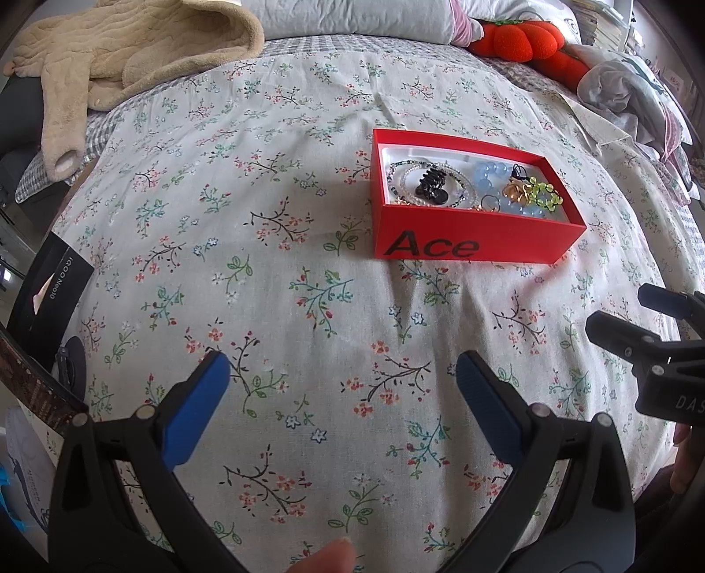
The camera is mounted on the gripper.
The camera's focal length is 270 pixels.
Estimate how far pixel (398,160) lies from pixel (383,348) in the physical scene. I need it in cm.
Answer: 14.9 centimeters.
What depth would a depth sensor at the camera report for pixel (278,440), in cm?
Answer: 14.1 centimeters.
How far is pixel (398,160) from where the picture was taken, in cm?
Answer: 20.6 centimeters.
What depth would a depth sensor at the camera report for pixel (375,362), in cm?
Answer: 17.0 centimeters.
